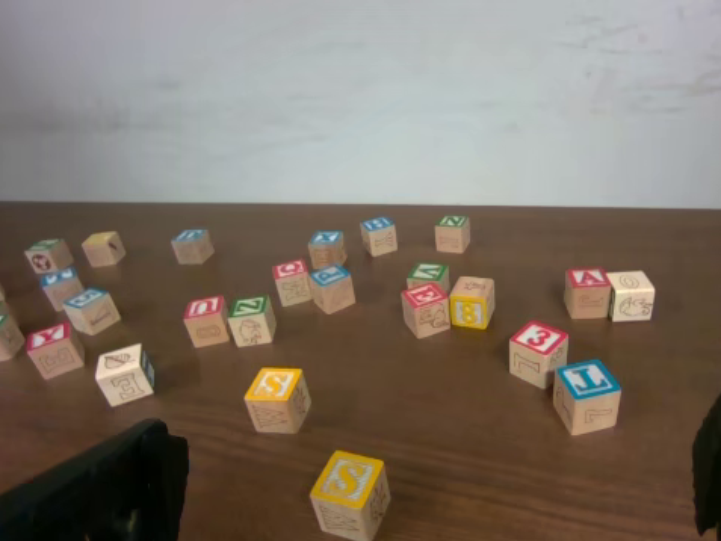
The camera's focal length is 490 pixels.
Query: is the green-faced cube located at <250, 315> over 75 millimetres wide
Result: No.
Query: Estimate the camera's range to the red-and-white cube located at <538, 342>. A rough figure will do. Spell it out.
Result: Three hundred thirty-eight millimetres.
